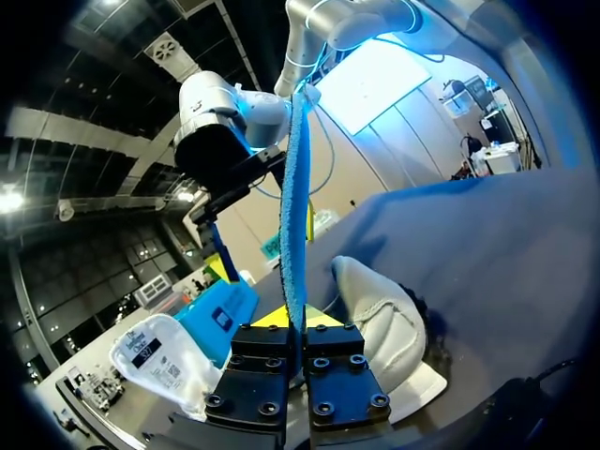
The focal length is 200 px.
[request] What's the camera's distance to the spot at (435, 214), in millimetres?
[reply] 318 millimetres
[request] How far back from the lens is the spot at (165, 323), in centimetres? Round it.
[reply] 13 centimetres
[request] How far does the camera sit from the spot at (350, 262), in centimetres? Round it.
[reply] 11 centimetres
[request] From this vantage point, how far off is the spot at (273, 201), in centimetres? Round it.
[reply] 222 centimetres
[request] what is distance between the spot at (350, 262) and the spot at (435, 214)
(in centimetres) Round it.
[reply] 32 centimetres
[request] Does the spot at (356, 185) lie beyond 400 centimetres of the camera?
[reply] Nope
